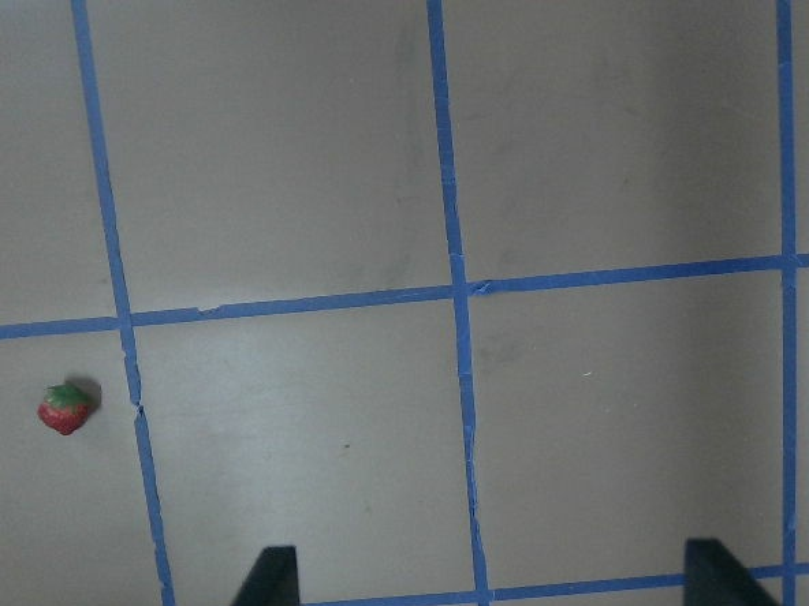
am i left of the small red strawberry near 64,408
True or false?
false
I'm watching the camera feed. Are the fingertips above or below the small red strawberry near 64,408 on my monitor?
below
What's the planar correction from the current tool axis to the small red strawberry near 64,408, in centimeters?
left 27.6 centimeters, down 2.7 centimeters
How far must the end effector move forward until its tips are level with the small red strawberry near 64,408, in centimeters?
approx. 27.7 centimeters
